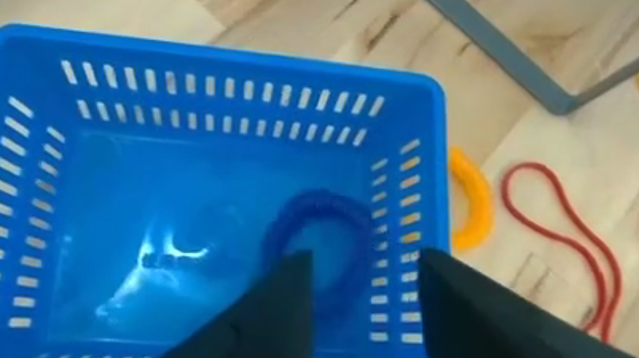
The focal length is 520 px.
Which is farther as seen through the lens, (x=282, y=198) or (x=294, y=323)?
(x=282, y=198)

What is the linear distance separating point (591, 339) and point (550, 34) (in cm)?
24.8

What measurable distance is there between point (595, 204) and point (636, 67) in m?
0.069

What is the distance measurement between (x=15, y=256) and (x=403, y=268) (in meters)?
0.135

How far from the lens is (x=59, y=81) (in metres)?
0.181

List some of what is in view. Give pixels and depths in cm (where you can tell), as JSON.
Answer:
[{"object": "blue rubber band", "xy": [324, 234]}, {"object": "blue basket", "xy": [19, 97], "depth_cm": 17.1}]

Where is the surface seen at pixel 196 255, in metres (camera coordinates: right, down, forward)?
(-0.050, 0.031, 0.209)

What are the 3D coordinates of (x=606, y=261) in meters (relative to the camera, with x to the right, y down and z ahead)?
(0.137, 0.040, 0.244)

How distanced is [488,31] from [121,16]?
181mm

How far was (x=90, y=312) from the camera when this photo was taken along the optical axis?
7.71 inches

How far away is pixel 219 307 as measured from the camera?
0.205 m

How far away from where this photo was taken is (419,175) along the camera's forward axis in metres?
0.186

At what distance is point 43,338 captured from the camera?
18.8 centimetres

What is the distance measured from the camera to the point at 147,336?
198 mm

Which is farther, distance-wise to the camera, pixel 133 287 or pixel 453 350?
pixel 133 287

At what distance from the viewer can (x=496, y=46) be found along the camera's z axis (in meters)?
0.266

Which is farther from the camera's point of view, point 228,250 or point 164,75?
point 228,250

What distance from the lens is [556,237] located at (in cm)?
24.2
